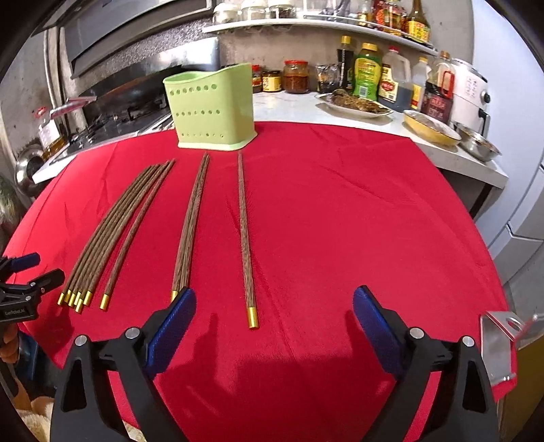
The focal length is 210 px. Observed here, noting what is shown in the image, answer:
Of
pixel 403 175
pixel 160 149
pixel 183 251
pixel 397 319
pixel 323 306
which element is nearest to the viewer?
pixel 397 319

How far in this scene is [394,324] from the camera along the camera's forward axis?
74 mm

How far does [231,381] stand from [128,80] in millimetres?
1171

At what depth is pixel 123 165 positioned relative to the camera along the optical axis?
0.318 meters

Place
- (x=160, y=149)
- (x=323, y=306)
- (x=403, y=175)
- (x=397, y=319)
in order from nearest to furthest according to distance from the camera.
(x=397, y=319) < (x=323, y=306) < (x=403, y=175) < (x=160, y=149)

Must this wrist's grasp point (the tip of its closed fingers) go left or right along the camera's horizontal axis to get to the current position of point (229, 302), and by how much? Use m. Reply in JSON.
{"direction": "left", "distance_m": 0.036}

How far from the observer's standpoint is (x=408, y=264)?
167 mm

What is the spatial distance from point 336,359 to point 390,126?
537mm

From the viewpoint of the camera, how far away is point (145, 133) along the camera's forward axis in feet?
1.416

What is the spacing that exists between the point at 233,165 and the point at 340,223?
16.7 cm

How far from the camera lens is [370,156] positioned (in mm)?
296

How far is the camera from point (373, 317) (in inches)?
3.41

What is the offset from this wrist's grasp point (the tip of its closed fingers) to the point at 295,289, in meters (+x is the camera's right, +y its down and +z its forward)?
(0.015, 0.008, 0.029)

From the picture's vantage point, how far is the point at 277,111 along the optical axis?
1.541ft

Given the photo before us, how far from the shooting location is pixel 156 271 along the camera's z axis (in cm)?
16.9

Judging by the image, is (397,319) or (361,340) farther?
(361,340)

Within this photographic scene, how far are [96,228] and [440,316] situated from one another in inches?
15.50

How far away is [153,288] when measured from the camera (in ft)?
0.516

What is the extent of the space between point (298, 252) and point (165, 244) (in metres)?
0.130

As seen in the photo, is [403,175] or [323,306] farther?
[403,175]

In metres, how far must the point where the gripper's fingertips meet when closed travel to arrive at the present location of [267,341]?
0.040

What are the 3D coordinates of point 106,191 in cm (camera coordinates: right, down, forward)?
(-28.0, -6.8, 26.2)

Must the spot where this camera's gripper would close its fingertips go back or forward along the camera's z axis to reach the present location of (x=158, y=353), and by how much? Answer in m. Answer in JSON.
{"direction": "back", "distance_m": 0.065}

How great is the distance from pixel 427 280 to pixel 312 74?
79.9 centimetres

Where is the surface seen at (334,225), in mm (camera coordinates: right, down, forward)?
(59, -7, 201)

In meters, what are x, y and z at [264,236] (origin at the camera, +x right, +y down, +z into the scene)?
(-0.009, 0.004, 0.194)

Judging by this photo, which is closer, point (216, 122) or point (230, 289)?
point (230, 289)
